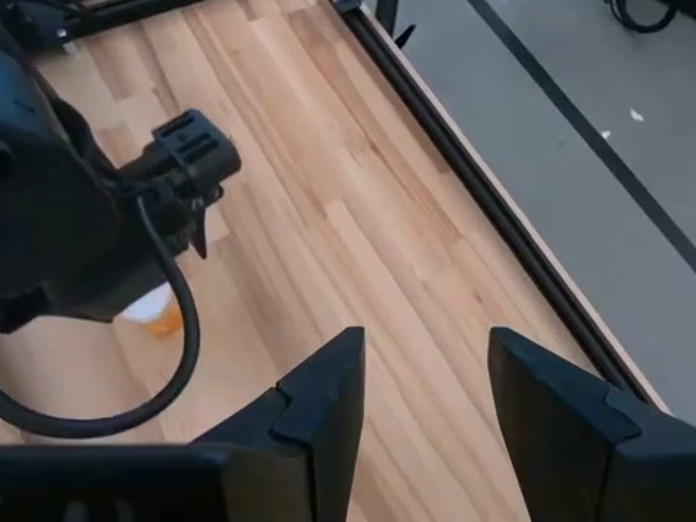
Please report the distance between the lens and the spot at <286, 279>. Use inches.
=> about 18.9in
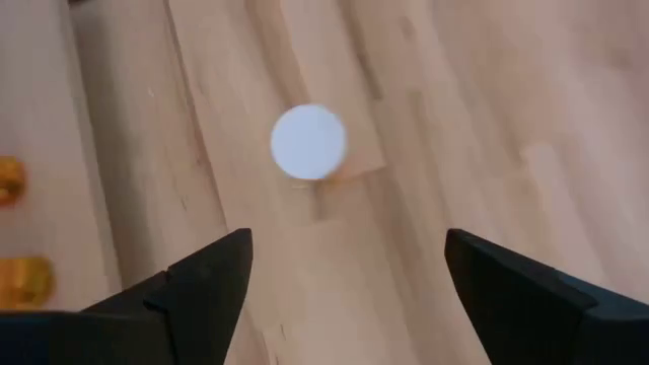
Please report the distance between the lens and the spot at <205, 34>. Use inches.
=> about 11.1in
